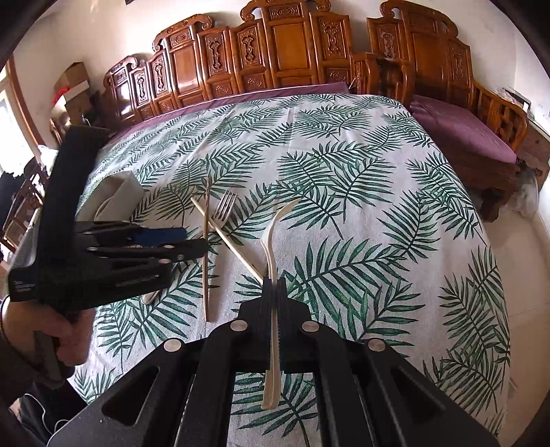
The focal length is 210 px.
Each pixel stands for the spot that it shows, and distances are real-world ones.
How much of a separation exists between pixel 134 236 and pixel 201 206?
0.420ft

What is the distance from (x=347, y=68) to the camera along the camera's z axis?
2.802ft

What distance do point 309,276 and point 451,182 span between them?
0.278 metres

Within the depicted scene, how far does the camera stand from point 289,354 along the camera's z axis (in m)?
0.069

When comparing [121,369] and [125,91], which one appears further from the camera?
[125,91]

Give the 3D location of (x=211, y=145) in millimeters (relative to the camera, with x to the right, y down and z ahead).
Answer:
(-132, -184, 410)

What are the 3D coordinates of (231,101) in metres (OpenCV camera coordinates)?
(-0.227, -0.708, 0.974)

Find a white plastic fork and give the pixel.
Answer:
[267,237]

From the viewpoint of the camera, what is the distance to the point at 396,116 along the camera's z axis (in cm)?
38.9

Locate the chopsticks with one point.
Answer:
(205,261)

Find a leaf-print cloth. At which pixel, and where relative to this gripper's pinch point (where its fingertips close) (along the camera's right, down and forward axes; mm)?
[344,179], offset (96, -109, 146)

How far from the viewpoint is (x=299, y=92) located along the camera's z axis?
2.901ft

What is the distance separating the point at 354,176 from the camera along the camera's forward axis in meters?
0.274

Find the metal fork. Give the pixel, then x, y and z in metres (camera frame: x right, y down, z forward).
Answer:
(223, 206), at (-0.067, -0.034, 0.279)

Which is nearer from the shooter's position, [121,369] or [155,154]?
[121,369]

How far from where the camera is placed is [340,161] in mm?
297

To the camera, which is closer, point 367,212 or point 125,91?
point 367,212

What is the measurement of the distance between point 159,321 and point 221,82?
4.475ft

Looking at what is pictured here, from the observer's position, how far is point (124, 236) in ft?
0.533

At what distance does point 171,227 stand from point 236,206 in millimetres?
100

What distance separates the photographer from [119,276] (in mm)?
93
